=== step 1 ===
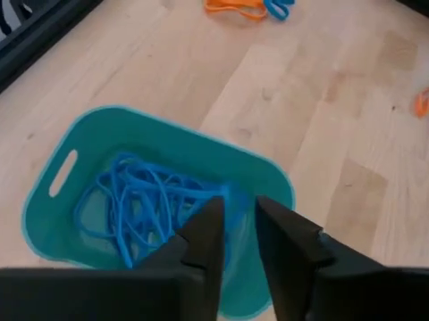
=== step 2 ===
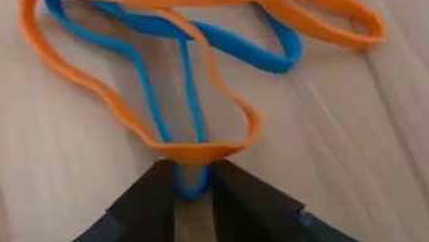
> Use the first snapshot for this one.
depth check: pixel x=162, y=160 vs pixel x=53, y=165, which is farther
pixel x=162, y=160
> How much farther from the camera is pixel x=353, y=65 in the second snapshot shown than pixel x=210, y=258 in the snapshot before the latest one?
6.1 centimetres
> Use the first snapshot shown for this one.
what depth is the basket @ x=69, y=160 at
19.9 centimetres
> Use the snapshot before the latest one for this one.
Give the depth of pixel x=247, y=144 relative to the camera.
27.3 centimetres
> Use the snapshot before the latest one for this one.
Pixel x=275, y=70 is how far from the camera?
31.5 centimetres
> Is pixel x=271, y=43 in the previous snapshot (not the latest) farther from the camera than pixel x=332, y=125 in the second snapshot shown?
yes
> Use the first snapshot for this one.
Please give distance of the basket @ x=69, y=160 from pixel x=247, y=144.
15.1 centimetres
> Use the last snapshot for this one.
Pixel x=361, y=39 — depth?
11.9 centimetres
